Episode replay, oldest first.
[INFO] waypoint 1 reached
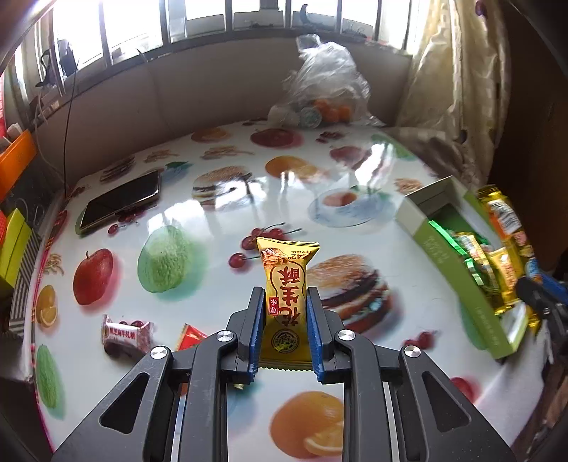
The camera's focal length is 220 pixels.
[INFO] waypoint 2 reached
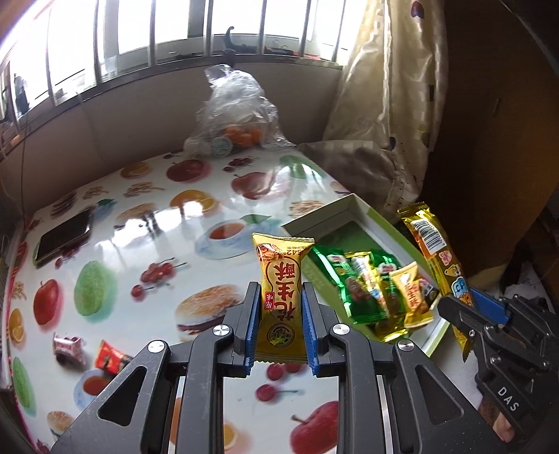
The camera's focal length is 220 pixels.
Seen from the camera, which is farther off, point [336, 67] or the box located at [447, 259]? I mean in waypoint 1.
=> Point [336, 67]
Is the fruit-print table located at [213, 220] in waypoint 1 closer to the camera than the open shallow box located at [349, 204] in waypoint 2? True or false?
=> True
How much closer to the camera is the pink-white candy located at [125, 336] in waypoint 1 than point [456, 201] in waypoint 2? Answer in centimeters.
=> 48.7 centimeters
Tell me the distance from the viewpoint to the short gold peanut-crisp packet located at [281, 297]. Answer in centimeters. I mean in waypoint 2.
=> Approximately 10.8 centimeters
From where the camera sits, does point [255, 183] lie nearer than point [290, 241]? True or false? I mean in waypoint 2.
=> False
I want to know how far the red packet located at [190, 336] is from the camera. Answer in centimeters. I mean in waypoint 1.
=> Approximately 16.4 centimeters
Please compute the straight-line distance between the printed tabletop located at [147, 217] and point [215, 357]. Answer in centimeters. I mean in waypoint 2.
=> Approximately 32.0 centimeters
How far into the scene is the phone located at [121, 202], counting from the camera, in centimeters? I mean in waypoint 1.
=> Approximately 26.6 centimeters
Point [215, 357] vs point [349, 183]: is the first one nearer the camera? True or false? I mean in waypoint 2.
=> True
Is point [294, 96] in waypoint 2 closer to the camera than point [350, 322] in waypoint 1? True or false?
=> False
